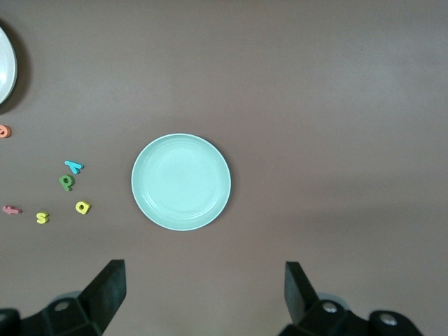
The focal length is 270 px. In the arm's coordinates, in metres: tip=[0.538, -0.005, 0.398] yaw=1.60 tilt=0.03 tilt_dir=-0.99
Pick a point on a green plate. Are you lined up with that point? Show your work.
Green plate: pixel (181, 181)
Where the gripper would land: (223, 173)
Offset right in the image ≈ -0.089 m
Offset up in the image ≈ -0.017 m
Image right, in the arm's axes = (cos(yaw), sin(yaw)) = (cos(1.60), sin(1.60)) = (-0.029, 1.000)
Image up, in the arm's axes = (-sin(yaw), cos(yaw)) = (-1.000, -0.029)
Move = offset right × image right + offset up × image up = -0.089 × (-0.029, 1.000) + (-0.017) × (-1.000, -0.029) = (0.020, -0.089) m
Target = tip + move = (0.538, -0.005) + (0.020, -0.089) = (0.558, -0.094) m
Distance to move = √(0.020² + (-0.089)²) = 0.091 m
Lined up (within 0.02 m)? 0.091 ≥ 0.02, so no
